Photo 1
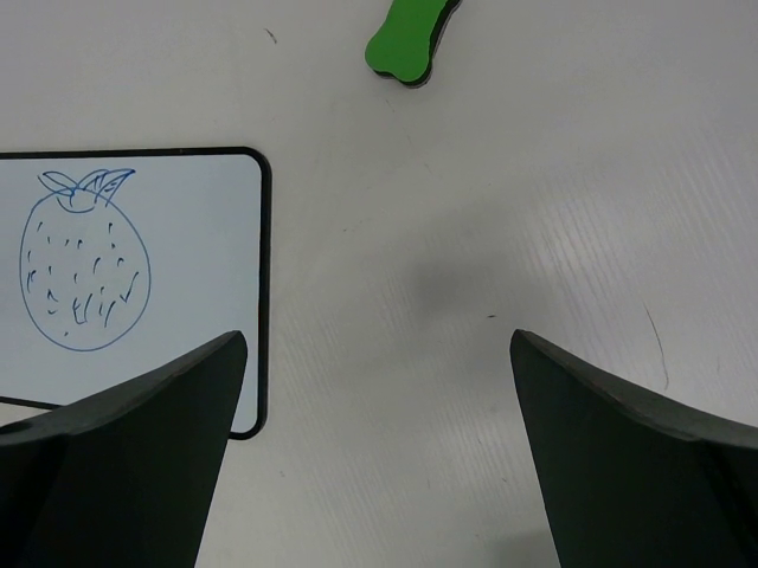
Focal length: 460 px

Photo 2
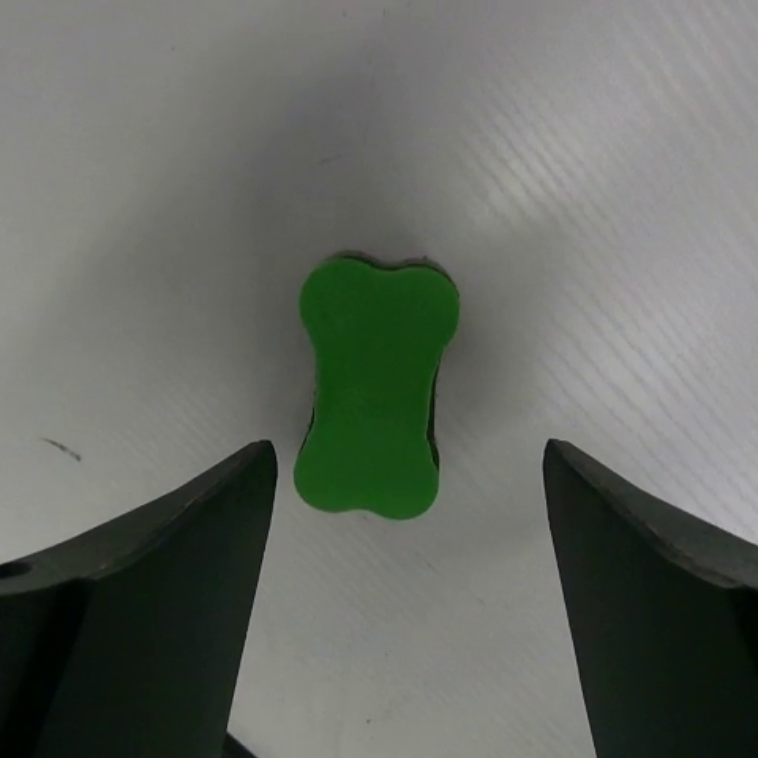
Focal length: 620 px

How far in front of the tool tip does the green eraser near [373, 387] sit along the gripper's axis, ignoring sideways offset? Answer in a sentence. Only counting the approach direction, the green eraser near [373, 387] is forward of the fingertip plane by 0.023 m.
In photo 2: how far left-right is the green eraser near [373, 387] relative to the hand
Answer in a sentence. The left-right offset of the green eraser near [373, 387] with respect to the end effector is 0.009 m left.
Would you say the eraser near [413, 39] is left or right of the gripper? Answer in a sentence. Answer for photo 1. To reach the eraser near [413, 39], the hand has to go right.
